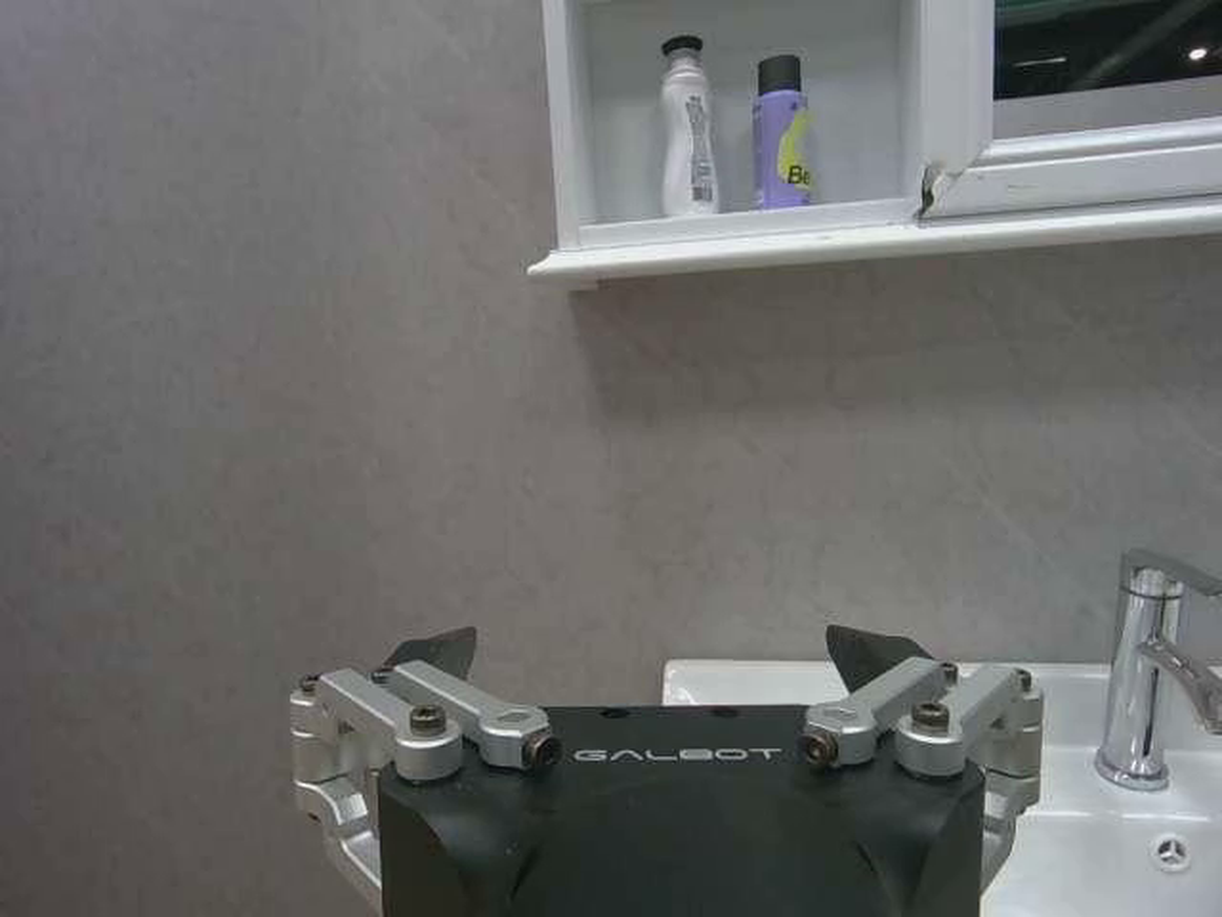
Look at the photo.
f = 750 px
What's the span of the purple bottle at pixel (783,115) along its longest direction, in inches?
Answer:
~4.6 inches
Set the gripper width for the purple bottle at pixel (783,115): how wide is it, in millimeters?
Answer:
~40 millimeters
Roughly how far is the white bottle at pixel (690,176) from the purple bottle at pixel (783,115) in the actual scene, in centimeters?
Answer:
~8.4 centimeters
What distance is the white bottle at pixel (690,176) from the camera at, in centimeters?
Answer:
~59.6 centimeters
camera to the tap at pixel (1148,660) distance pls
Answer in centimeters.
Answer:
~56.7 centimeters
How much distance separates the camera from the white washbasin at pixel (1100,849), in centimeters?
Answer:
~56.7 centimeters
